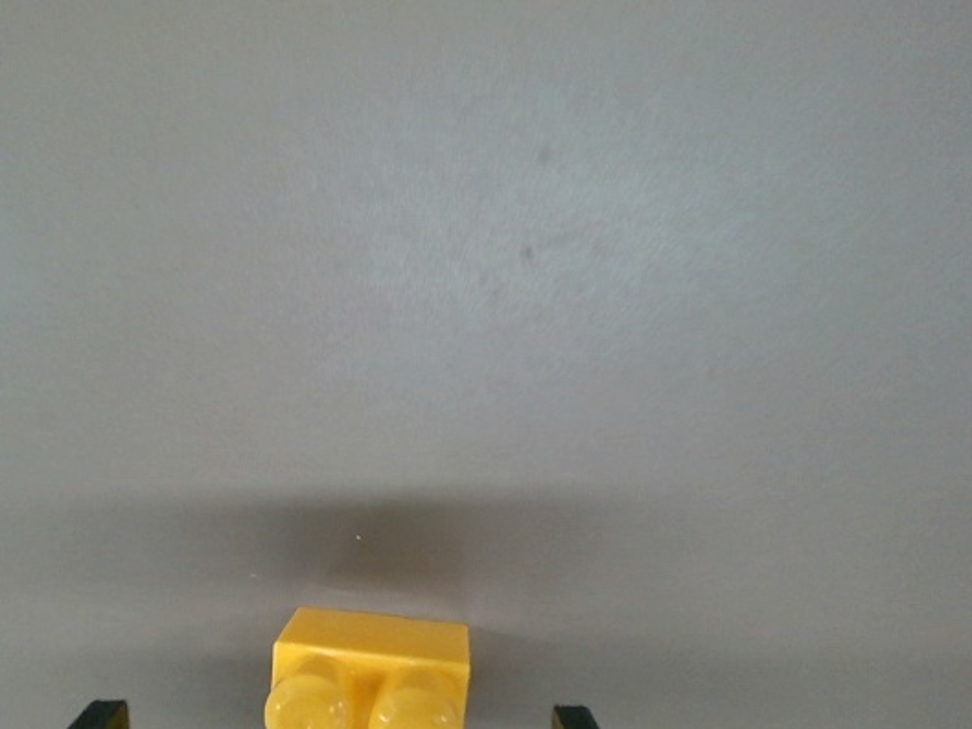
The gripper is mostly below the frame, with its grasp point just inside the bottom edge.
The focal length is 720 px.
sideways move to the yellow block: Right 0.008 meters.
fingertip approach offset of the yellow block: 0.053 meters.
